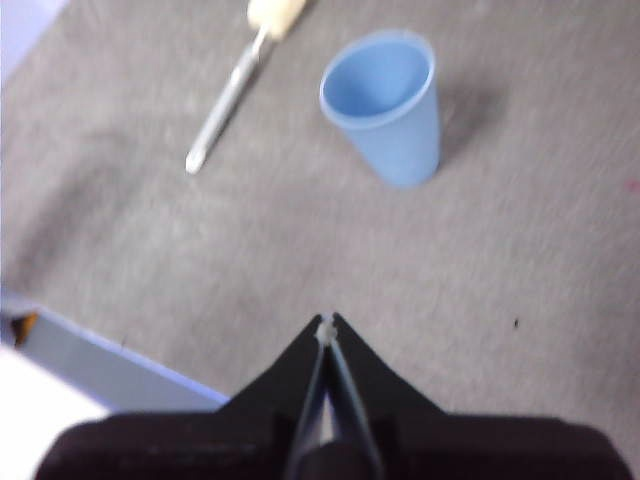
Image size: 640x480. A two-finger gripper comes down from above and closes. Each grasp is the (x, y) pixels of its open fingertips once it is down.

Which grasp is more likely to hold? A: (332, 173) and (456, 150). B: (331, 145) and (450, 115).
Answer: B

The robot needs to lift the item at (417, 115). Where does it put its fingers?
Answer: [[330, 128], [443, 77]]

